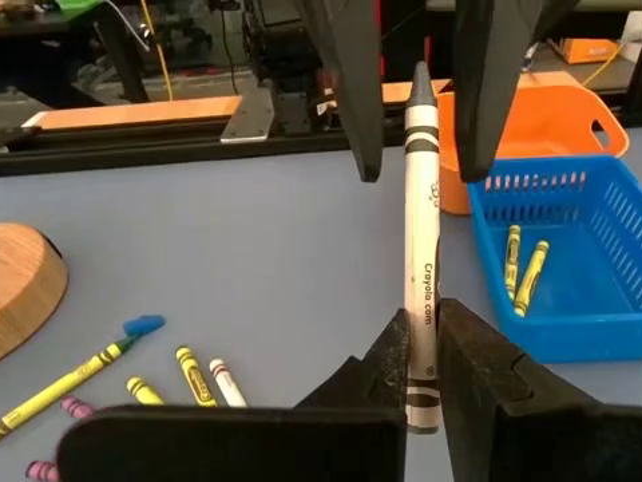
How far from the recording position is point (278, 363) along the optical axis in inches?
10.61

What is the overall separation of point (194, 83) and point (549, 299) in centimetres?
255.7

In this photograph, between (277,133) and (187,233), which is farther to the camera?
(277,133)

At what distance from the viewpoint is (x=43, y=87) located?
81.66 inches

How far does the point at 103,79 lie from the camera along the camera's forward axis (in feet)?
7.803

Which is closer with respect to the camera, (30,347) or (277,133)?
(30,347)

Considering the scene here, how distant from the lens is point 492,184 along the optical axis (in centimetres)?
31.4

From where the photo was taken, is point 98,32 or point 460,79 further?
point 98,32

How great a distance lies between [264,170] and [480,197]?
0.719ft

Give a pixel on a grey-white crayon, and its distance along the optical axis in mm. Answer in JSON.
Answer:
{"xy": [420, 229], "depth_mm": 100}

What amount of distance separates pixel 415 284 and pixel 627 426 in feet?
0.222

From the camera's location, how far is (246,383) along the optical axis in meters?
0.262

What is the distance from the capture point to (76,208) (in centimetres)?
43.4

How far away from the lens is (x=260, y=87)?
0.562 meters

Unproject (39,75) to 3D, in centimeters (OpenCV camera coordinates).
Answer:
(-123.8, -73.1, 204.0)

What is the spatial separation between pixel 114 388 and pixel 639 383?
1.007 ft

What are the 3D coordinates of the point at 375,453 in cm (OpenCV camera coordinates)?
(0.4, 1.7, 3.5)

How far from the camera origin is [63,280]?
349 mm
